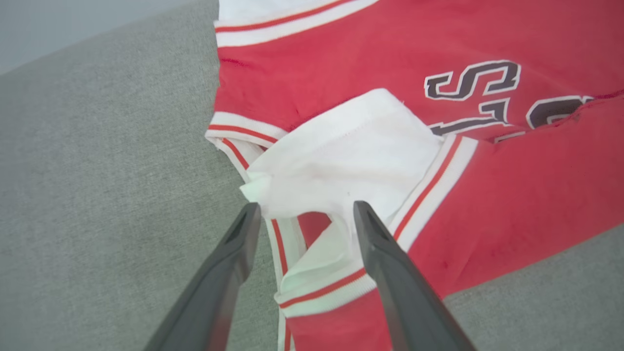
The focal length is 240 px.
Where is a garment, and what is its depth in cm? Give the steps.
Position in the image: (484, 205)
Endpoints: (390, 94), (491, 279)
Size in pixels = √((491 − 390)² + (279 − 94)²) = 211 px
Actual size ≈ 14.3 cm
Distance = focal length × actual size / size in pixels = 240 × 14.3 / 211 = 16.3 cm
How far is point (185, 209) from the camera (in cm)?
17.4
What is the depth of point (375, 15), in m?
0.210
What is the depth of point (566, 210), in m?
0.150
